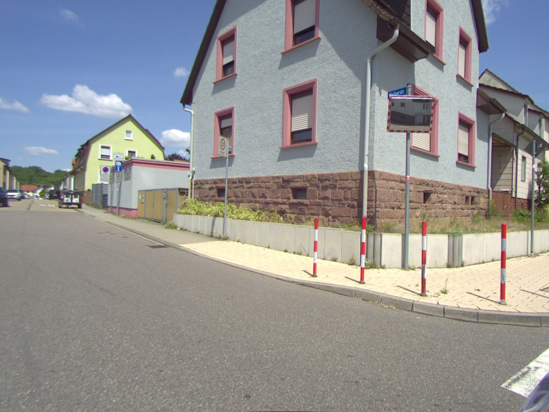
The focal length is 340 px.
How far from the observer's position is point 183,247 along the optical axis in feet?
30.8

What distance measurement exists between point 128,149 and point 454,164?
4010 centimetres

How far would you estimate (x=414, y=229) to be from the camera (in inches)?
297

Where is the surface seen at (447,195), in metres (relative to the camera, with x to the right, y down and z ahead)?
(5.65, -0.33, 10.89)

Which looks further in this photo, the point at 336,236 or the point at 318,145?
the point at 318,145

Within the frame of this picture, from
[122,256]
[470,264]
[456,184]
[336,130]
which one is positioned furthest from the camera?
[456,184]

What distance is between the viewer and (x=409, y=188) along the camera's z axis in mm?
9109

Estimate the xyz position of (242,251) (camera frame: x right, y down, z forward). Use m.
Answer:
(-0.81, 1.12, 8.74)

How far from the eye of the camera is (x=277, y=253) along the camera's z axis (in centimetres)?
844

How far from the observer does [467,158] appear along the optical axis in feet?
41.9

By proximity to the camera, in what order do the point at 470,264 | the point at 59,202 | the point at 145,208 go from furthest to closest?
the point at 59,202 > the point at 145,208 > the point at 470,264

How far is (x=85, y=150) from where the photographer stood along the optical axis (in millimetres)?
41739

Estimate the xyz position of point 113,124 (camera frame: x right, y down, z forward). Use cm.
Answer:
(-1933, -945, 4163)

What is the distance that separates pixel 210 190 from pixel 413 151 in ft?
24.9

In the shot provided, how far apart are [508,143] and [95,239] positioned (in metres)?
18.6

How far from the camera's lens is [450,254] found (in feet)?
23.3

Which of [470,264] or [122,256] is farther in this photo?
[122,256]

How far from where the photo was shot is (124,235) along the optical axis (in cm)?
1185

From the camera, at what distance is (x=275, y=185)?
415 inches

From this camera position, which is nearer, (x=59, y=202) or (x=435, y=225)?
(x=435, y=225)

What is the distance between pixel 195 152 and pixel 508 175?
15.4m

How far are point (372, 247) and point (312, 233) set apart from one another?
5.47ft

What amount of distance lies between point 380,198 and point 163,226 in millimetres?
9559
